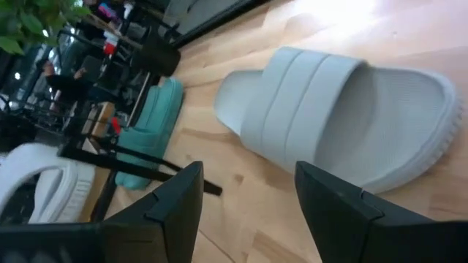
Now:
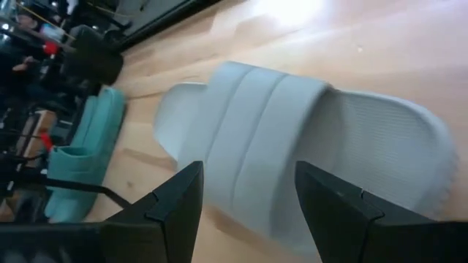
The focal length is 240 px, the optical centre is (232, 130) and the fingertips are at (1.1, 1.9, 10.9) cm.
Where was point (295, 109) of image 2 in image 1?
[335, 80]
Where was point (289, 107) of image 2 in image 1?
[330, 78]
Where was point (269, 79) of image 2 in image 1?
[315, 59]
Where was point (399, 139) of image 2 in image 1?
[418, 100]
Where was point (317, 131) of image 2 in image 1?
[353, 99]
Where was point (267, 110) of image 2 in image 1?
[312, 83]
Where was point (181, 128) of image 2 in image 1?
[239, 106]
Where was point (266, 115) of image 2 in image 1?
[312, 87]
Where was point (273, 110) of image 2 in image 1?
[318, 82]
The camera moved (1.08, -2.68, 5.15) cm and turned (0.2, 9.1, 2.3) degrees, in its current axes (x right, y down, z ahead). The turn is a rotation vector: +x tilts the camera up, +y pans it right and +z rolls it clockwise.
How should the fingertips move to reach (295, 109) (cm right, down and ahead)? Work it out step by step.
Same point in image 1: (335, 80)
Lens distortion: small
With the camera's turn undone = (335, 80) rotated by (-0.2, -9.1, -2.3) degrees = (290, 80)
Shift in y = 80 − 109 = -29 px
Pixels from centre = 80 − 130 = -50 px
Depth = (focal length × move down − pixels from centre × move ahead) ÷ shift = (240 × (-2.68) − (-50) × 5.15) ÷ (-29) = (-643.2 − (-257.5)) ÷ (-29) = -385.7 ÷ (-29) = 13.3 cm
Right of the camera = (x − centre x) × depth ÷ focal length = (295 − 232) × 13.3 ÷ 240 = 3.5 cm
Down from the camera = (y − centre y) × depth ÷ focal length = (109 − 130) × 13.3 ÷ 240 = -1.2 cm
From the fingertips = (right, down, depth) − fingertips = (3.5, -1.2, 13.3) − (1.1, 1.9, 10.9) = (2.4, -3.1, 2.4) cm
Between the fingers? no
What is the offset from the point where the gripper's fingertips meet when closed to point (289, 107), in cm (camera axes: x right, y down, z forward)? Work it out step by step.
Same point in image 1: (330, 78)
Lens distortion: small
With the camera's turn undone = (330, 78) rotated by (-0.2, -9.1, -2.3) degrees = (286, 78)
Shift in y = 78 − 107 = -29 px
Pixels from centre = 78 − 130 = -52 px
Depth = (focal length × move down − pixels from centre × move ahead) ÷ shift = (240 × (-2.68) − (-52) × 5.15) ÷ (-29) = (-643.2 − (-267.8)) ÷ (-29) = -375.4 ÷ (-29) = 12.9 cm
Right of the camera = (x − centre x) × depth ÷ focal length = (289 − 232) × 12.9 ÷ 240 = 3.1 cm
Down from the camera = (y − centre y) × depth ÷ focal length = (107 − 130) × 12.9 ÷ 240 = -1.2 cm
From the fingertips = (right, down, depth) − fingertips = (3.1, -1.2, 12.9) − (1.1, 1.9, 10.9) = (2.0, -3.1, 2.0) cm
Between the fingers? no
